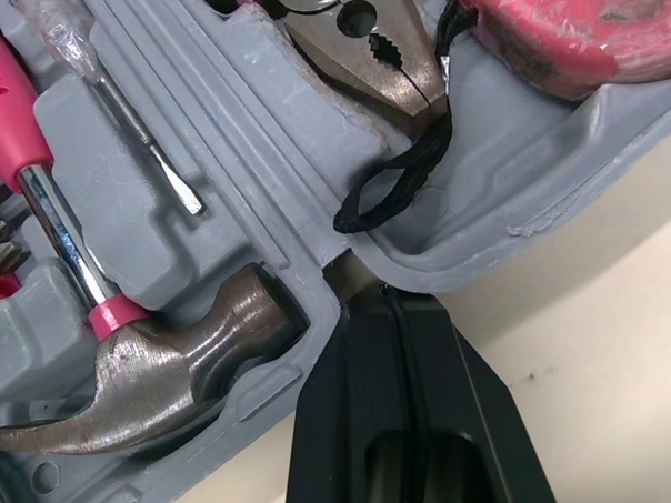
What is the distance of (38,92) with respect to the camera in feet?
0.405

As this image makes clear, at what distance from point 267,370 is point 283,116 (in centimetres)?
5.4

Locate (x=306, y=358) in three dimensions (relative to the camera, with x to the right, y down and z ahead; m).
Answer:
(-0.006, 0.022, 0.089)

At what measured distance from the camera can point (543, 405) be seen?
95mm

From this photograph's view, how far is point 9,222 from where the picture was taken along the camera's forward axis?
116mm

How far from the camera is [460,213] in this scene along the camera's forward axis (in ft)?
0.306

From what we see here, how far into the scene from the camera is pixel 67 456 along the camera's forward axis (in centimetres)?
10.4

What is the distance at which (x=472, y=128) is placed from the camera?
0.312 ft

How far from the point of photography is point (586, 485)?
0.297ft

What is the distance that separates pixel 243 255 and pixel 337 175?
0.028 metres

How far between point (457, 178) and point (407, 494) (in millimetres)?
63

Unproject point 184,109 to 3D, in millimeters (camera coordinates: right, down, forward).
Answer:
(-36, -34, 104)

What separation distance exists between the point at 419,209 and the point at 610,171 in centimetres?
3.6

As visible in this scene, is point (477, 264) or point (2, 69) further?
point (2, 69)

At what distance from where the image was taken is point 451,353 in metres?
0.067

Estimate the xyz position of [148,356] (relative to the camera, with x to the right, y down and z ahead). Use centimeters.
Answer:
(-4.0, 2.3, 9.3)

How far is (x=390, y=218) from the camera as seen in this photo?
0.287ft

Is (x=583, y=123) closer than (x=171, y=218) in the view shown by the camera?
Yes

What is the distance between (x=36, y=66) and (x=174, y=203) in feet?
0.219

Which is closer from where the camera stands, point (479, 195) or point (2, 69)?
point (479, 195)

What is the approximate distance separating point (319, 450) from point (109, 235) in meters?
0.072
